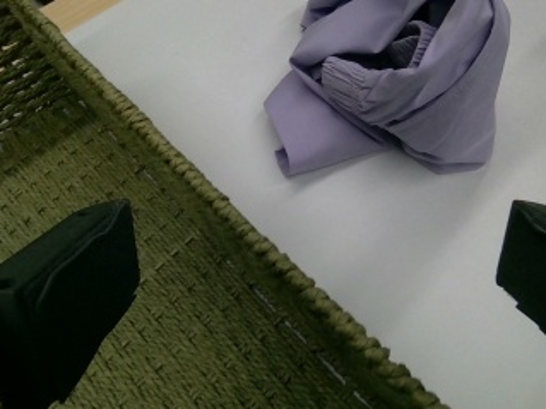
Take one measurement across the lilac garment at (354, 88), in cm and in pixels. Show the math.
Real size ≈ 14.6 cm
Opposite edges: (276, 88), (497, 88)
Apparent size = 497 - 276 = 221 px
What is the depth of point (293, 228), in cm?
25.1
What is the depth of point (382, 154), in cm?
27.4
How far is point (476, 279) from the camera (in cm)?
22.7
